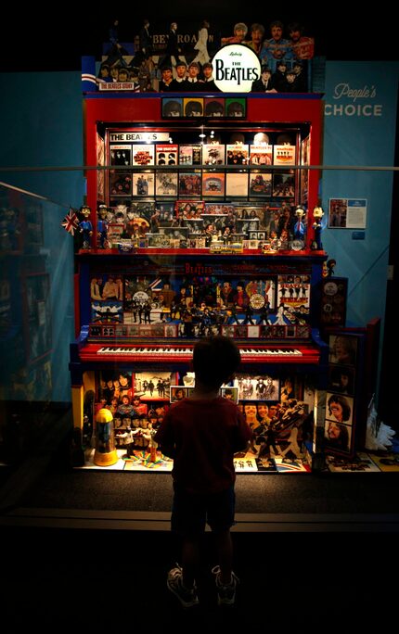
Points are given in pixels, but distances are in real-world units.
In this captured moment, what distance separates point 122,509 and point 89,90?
2.97m

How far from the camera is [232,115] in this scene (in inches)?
138

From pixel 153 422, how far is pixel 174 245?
55.7 inches

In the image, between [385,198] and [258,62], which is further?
[385,198]

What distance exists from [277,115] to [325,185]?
987 millimetres

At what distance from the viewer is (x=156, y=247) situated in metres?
3.54

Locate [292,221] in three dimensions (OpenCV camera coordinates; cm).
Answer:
(72, -73, 359)

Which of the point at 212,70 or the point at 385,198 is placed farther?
the point at 385,198

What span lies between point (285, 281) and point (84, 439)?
6.44 feet

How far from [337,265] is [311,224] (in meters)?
0.95

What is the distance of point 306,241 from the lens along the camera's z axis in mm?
3559

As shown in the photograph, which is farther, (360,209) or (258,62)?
(360,209)

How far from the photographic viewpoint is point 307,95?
136 inches

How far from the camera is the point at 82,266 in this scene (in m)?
3.46

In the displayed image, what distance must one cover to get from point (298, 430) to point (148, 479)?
1.22 meters

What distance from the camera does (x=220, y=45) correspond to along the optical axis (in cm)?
348

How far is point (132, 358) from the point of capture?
10.9ft

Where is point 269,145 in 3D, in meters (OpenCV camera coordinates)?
(0.56, -1.37, 3.72)

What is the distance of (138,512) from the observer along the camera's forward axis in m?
2.72

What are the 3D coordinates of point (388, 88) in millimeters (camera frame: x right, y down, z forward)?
(1697, -2056, 4195)

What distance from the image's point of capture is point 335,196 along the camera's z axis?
426cm
